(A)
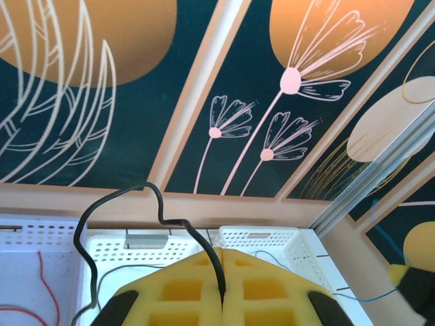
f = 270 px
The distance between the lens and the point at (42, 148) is 40.4 cm.
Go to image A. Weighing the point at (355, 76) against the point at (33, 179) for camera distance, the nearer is the point at (33, 179).
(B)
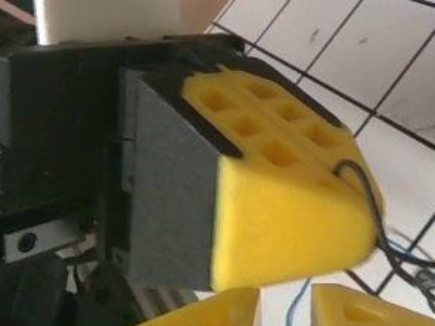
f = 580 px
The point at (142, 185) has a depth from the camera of 15.5 cm.
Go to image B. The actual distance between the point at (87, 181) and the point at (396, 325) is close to 11.4 cm.
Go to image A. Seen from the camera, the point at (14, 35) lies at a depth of 29.9 cm.
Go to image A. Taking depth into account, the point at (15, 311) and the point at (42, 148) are 24.5 cm apart.
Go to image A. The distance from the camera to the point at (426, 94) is 61.5 cm.
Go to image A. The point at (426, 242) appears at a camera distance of 65.5 cm.
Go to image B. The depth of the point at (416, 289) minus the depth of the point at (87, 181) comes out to 17.1 cm.
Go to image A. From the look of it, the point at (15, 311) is 39.7 cm from the camera.
